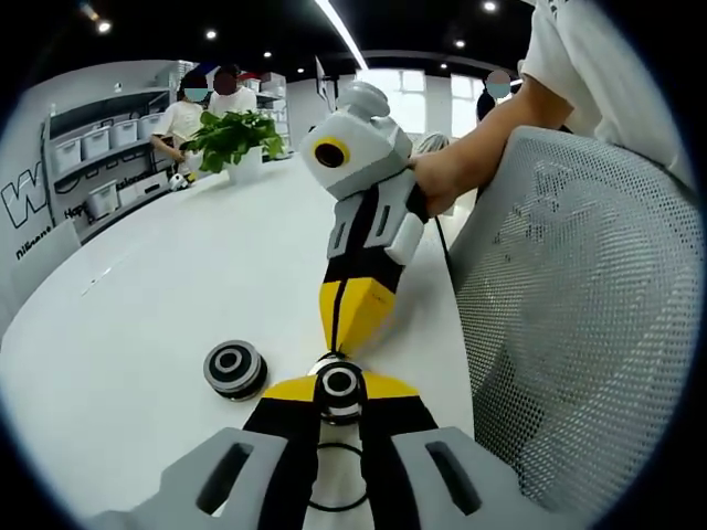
| point <514, 222> depth value | 17.8 cm |
| point <252, 426> depth value | 6.2 cm |
| point <328, 338> depth value | 15.0 cm |
| point <390, 299> depth value | 14.8 cm |
| point <512, 271> depth value | 16.6 cm |
| point <464, 149> depth value | 21.0 cm |
